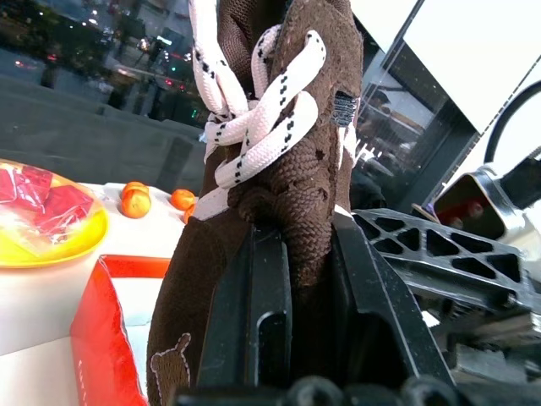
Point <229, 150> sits 8.5 centimeters from the camera.
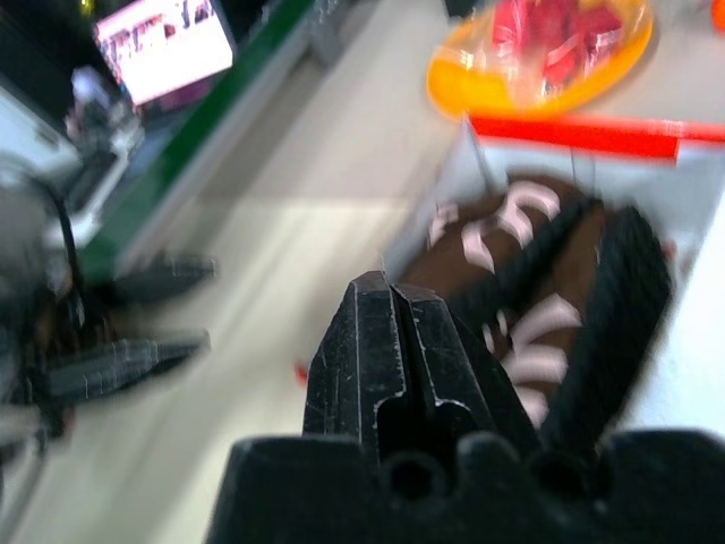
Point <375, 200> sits 41.2 centimeters from the camera.
